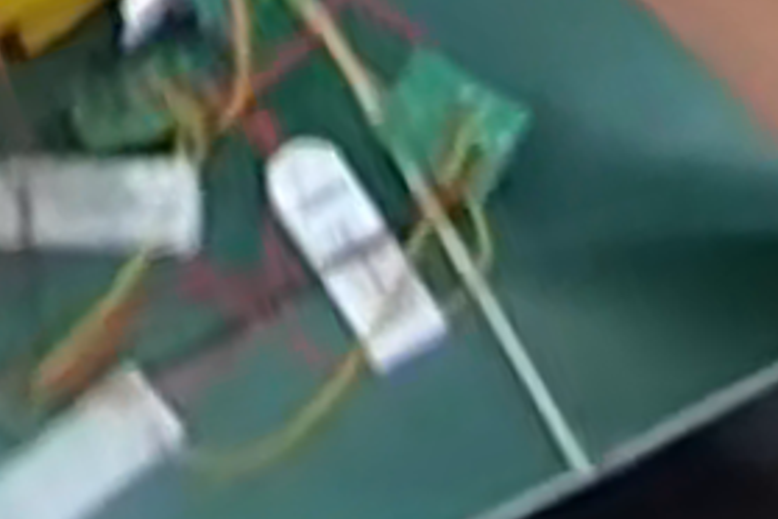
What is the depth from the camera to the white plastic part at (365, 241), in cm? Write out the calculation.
Edge pixels: (283, 142), (419, 355)
Real size across the view ~ 6.3 cm
Size in the image = sqrt((419 - 283)**2 + (355 - 142)**2) = 253 px
Focal length ~ 2250 px
Distance from the camera = focal length * real size / size in the image = 2250 * 6.3 / 253 = 56.0 cm
